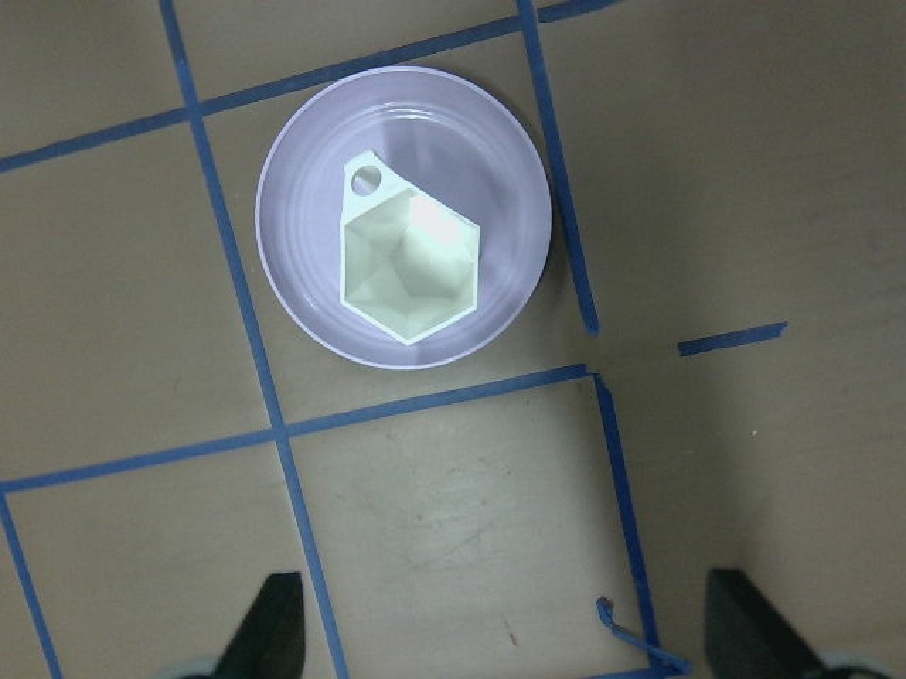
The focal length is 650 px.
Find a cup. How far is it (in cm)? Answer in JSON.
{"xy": [408, 262], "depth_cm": 43.2}
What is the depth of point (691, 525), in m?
0.47
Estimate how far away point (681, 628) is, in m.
0.49
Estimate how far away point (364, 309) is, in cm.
43.0
